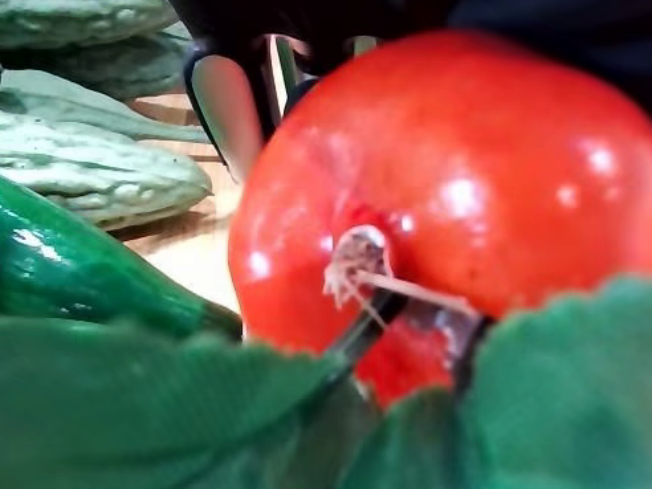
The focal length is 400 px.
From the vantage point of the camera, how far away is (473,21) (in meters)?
0.065

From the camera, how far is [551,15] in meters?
0.063

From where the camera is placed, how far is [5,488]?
1.52 inches

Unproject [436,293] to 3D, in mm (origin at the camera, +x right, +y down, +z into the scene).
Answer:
(15, 7, 54)

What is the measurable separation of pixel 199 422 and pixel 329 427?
0.051ft

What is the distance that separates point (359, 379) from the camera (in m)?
0.060

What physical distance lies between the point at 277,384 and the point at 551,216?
4.1cm

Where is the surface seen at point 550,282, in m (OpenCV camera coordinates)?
(0.030, 0.005, 0.049)

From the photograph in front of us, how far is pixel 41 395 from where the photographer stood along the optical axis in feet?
0.140

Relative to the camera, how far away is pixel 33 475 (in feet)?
0.132

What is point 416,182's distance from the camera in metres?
0.062

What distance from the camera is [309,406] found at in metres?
0.051

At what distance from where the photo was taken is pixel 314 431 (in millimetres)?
50

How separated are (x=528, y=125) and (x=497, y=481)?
4.4 centimetres

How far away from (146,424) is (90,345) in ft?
0.035

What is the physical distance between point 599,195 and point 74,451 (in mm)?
66

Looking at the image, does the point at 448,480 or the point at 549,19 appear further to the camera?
the point at 549,19

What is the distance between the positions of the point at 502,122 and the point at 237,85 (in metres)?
0.065

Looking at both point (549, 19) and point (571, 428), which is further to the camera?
point (549, 19)

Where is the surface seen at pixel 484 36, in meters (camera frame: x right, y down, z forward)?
(0.026, -0.034, 0.064)
